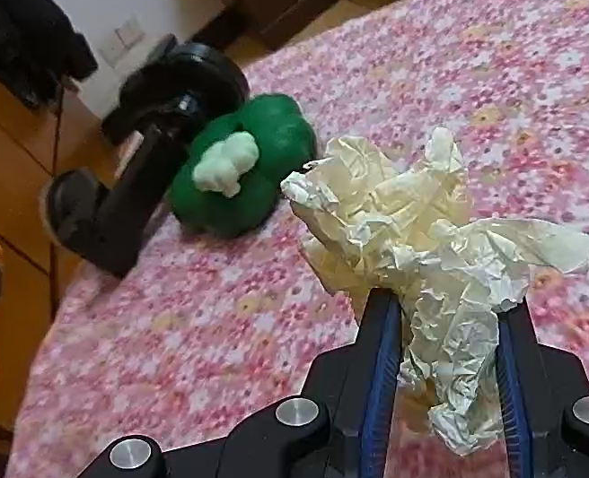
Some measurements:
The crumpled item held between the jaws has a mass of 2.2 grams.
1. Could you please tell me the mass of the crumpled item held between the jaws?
Its mass is 2.2 grams.
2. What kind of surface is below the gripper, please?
A pink floral-patterned cloth
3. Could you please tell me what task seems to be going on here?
Picking up crumpled paper
4. Has the cream crumpled paper at pixel 435,258 got more than 7 cm of space between it and the camera? Return a boolean.
true
5. Can you tell me which is farther away, the spot at 319,305 or the spot at 17,5?
the spot at 17,5
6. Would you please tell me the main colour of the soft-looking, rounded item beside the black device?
It is mainly green, with a pale patch.
7. Find the depth of the spot at 505,25.
26.5 cm
8. How far from the camera would you say the spot at 324,126 is?
30.9 cm
